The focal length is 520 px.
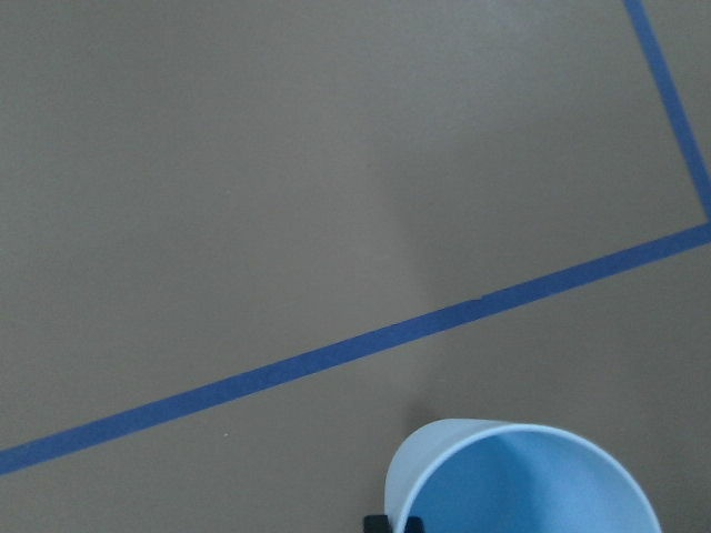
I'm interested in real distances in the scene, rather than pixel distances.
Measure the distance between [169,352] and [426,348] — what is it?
0.119 m

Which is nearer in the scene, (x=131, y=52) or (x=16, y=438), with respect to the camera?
(x=16, y=438)

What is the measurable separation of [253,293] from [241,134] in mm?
79

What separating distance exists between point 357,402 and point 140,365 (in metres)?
0.100

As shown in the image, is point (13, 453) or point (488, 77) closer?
point (13, 453)

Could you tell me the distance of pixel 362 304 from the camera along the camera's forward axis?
24.7cm

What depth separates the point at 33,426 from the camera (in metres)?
0.228

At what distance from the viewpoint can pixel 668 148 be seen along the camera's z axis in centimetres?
27.0

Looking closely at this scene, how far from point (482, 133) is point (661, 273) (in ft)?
0.375

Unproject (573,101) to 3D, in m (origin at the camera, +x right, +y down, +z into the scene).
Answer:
(0.114, -0.088, 0.269)

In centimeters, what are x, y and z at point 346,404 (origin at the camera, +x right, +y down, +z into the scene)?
(-0.4, 6.3, 24.0)

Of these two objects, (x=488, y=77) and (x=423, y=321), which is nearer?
(x=423, y=321)

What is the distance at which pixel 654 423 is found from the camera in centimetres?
25.0

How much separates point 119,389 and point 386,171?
16.1 centimetres

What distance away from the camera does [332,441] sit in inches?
9.33

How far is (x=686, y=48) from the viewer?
0.279m

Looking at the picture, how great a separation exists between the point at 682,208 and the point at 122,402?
29.1 centimetres

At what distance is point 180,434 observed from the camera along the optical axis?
0.761 feet

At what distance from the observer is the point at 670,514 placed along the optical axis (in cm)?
24.4

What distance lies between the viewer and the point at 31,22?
0.252 meters

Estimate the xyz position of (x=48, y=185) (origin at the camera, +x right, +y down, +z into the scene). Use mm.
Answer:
(-145, -39, 242)
